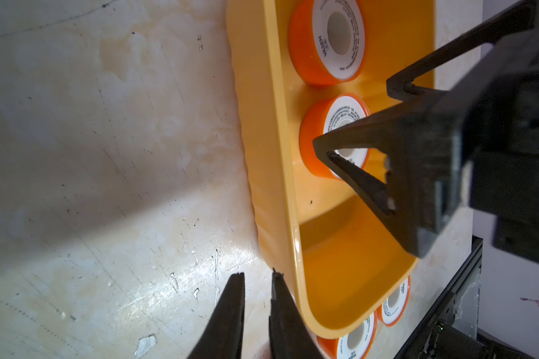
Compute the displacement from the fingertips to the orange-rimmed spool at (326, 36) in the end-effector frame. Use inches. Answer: Right: 2.2 in, up: 4.2 in, forward: 4.7 in
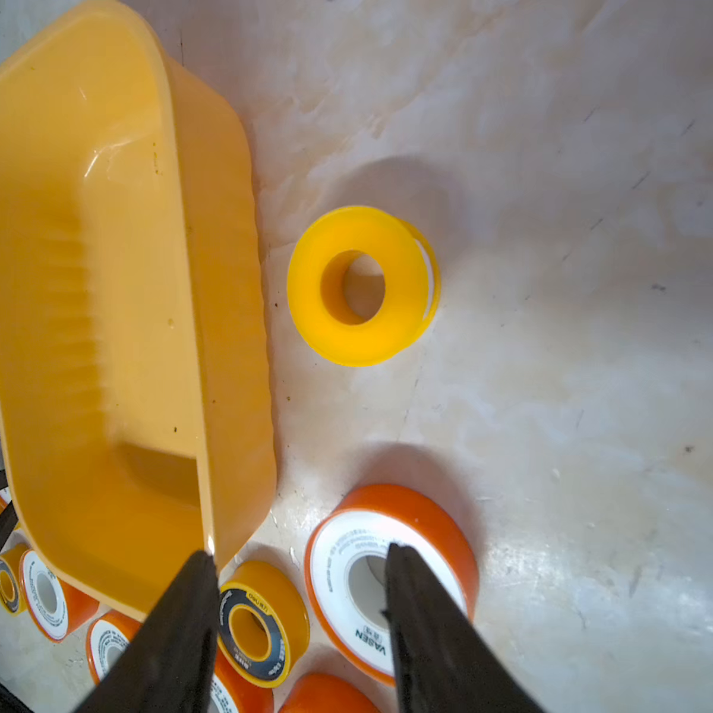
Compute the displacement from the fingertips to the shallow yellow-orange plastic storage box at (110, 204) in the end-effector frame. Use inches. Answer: Left: 5.0 in, up: 1.9 in, forward: 8.1 in
